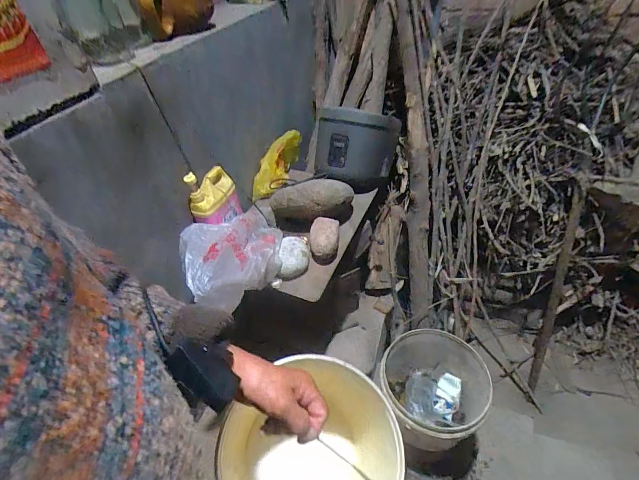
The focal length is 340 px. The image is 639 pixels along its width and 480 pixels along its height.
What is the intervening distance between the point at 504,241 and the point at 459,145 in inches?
18.66

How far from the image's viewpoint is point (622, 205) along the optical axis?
1.326 metres

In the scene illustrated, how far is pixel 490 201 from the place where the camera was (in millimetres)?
1360

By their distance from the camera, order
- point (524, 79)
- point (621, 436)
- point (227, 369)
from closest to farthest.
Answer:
point (227, 369), point (524, 79), point (621, 436)

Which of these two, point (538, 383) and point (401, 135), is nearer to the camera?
point (401, 135)

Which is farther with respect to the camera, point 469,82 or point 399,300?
point 399,300

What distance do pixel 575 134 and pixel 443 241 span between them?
0.575m

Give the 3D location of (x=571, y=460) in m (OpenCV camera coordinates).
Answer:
(0.989, 0.867, 1.342)

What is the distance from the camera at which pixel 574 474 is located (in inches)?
51.70

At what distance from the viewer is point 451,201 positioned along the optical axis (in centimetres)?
138.2

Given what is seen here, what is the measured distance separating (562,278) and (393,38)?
1277 millimetres

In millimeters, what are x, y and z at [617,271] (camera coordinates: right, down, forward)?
(1314, 138, 1506)

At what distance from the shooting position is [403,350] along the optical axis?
1145 mm

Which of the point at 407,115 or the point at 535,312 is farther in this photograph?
the point at 535,312

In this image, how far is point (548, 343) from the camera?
1.746m

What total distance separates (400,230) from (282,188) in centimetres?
57.5

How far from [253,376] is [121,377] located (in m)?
0.198

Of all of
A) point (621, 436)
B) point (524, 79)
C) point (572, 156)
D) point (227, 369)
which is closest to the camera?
point (227, 369)

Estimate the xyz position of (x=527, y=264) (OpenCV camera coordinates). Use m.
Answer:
(0.921, 0.110, 1.515)

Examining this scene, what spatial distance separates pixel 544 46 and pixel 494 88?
0.235 m

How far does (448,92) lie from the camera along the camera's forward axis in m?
1.239

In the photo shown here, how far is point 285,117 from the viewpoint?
127.2 cm

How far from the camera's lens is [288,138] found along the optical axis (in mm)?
1256
